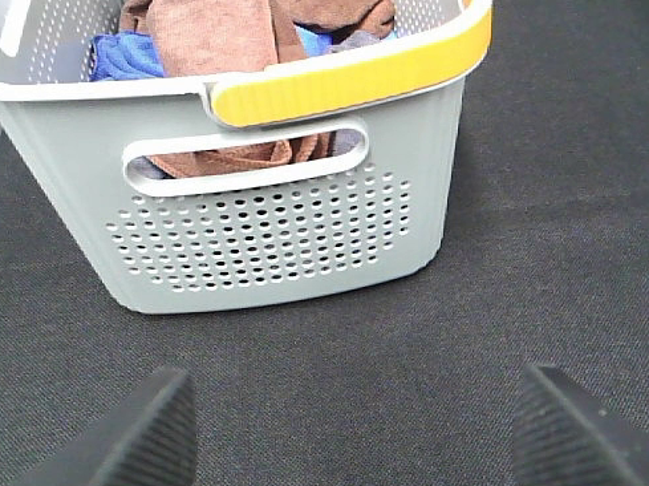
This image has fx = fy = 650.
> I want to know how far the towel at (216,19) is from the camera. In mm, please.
467 mm
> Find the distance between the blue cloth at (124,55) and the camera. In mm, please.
498 mm
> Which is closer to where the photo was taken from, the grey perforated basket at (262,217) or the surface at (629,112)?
the grey perforated basket at (262,217)
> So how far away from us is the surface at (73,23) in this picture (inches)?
19.3 in
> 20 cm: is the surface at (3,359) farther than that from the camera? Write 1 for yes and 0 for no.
1
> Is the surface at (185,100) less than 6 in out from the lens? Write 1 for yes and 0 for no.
0
